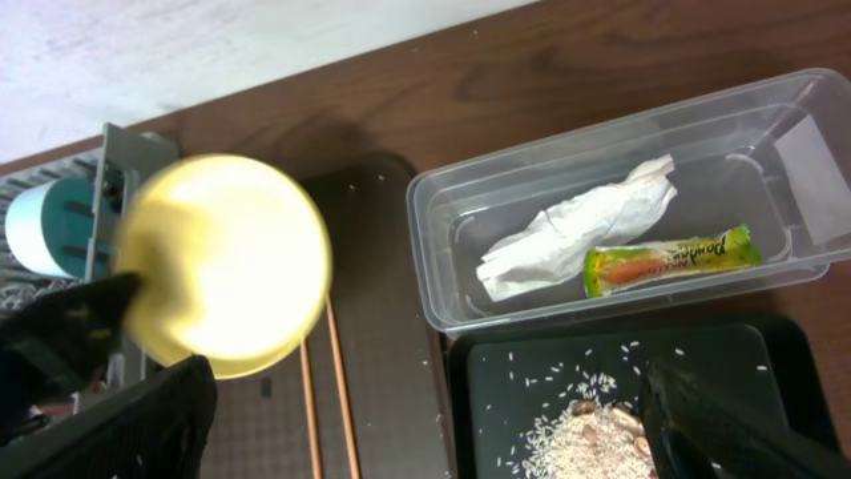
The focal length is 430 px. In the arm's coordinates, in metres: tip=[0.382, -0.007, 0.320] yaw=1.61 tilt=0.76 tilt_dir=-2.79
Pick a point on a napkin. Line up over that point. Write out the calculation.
Napkin: pixel (579, 225)
Going straight down, the gripper lands at: (523, 373)
Error right in the image ≈ 0.059 m
Error up in the image ≈ 0.130 m
Image right, in the arm's axes = (cos(yaw), sin(yaw)) = (cos(1.61), sin(1.61)) = (-0.039, 0.999)
Image up, in the arm's axes = (-sin(yaw), cos(yaw)) = (-0.999, -0.039)
Move = error right · image right + error up · image up = 0.059 · (-0.039, 0.999) + 0.130 · (-0.999, -0.039) = (-0.132, 0.054) m
Goal = tip + move = (0.382, -0.007) + (-0.132, 0.054) = (0.250, 0.047) m
Distance to move = √((-0.132)² + 0.054²) = 0.143 m
Already lined up (within 0.02 m)? 0.143 ≥ 0.02, so no
